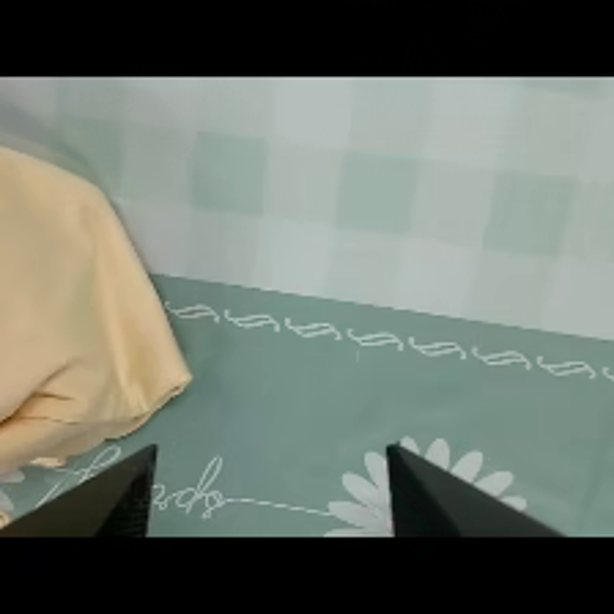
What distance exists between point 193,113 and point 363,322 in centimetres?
14.7

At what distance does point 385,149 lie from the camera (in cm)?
33.0

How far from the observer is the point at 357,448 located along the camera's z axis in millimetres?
378

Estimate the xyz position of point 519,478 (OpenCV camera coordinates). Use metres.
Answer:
(0.149, 0.081, 0.371)

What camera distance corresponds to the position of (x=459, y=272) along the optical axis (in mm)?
344

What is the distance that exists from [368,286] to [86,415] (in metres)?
0.17

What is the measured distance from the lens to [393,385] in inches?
14.38

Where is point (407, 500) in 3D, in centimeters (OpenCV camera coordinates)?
(4.0, 4.5, 17.8)

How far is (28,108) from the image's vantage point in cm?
34.5

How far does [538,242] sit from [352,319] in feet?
0.35

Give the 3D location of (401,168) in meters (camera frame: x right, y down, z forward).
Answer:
(0.072, -0.092, 0.332)

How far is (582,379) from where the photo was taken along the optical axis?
35.3 centimetres

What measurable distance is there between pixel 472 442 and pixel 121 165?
0.26 meters

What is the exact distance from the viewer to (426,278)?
34.7cm

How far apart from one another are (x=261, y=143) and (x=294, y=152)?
1.8cm

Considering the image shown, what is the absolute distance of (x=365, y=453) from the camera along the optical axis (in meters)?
0.38

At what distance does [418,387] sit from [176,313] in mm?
147

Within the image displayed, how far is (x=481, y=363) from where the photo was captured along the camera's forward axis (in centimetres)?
35.6
